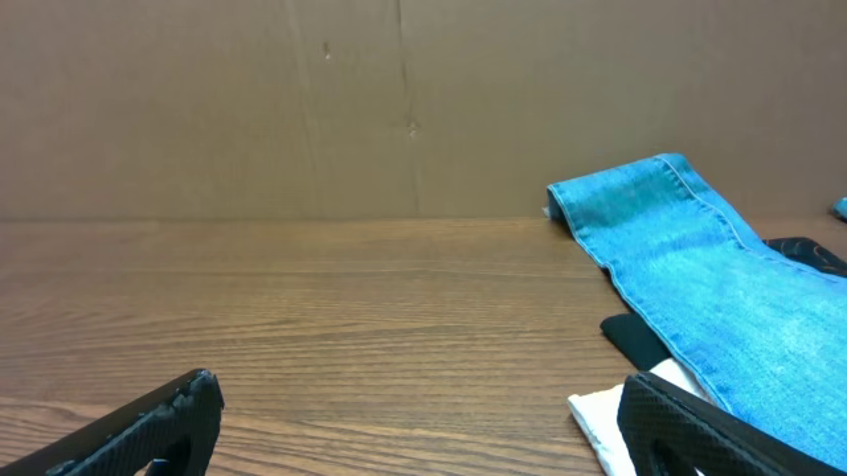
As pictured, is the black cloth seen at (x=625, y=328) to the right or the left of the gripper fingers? Right.
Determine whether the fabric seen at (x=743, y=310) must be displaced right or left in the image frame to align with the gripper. Left.
